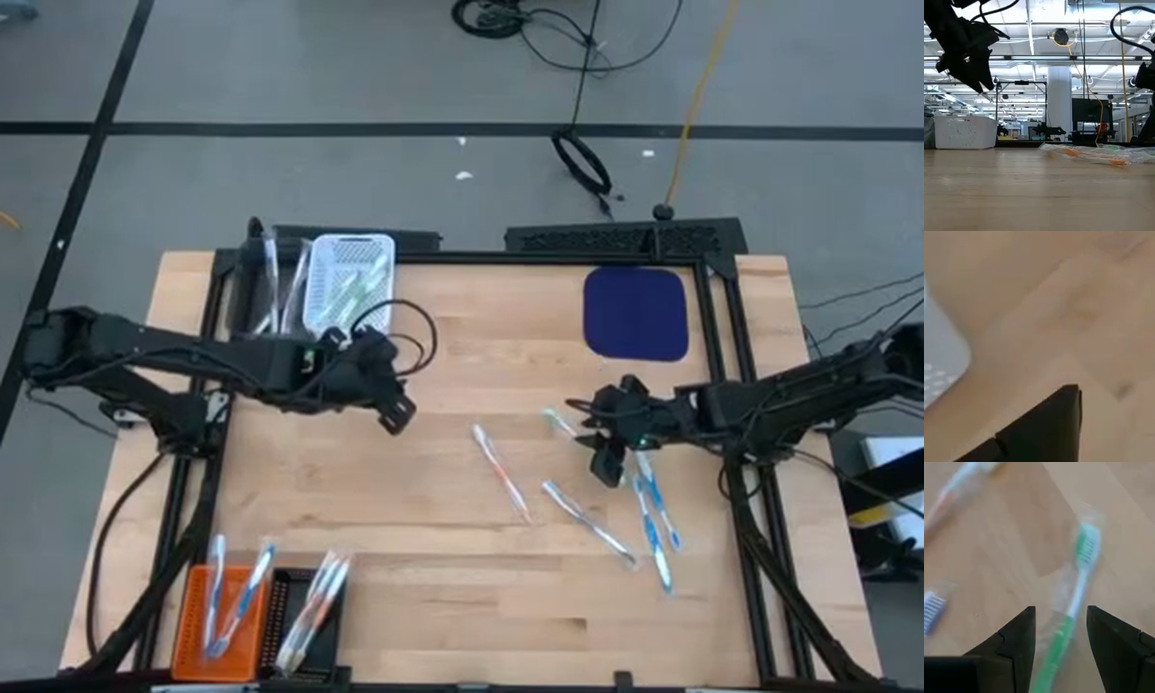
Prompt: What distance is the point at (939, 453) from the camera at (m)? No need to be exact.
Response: about 0.25 m

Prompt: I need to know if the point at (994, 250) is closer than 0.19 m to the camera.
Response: nope

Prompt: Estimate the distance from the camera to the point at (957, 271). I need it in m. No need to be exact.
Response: about 0.29 m

